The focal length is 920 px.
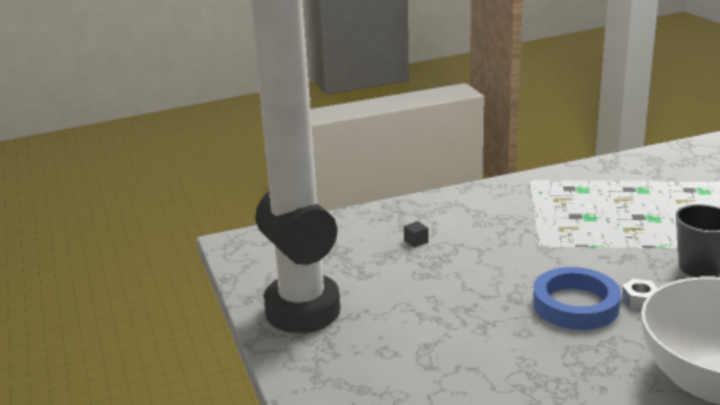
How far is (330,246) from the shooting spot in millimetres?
1103

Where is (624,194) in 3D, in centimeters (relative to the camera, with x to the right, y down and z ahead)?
(40.7, -1.3, 142.5)

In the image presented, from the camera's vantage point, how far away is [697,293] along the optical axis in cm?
107.4

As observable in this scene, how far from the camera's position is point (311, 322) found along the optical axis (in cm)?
112.5

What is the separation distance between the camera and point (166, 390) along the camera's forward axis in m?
2.258

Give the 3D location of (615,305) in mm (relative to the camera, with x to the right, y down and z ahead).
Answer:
(309, 124, 1121)

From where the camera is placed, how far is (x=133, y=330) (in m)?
2.491

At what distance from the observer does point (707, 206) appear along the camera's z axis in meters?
1.225

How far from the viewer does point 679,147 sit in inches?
61.85

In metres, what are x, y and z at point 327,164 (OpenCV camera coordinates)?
(-0.102, -0.118, 2.876)

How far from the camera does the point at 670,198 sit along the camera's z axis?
1406 millimetres

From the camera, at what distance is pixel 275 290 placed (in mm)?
1158
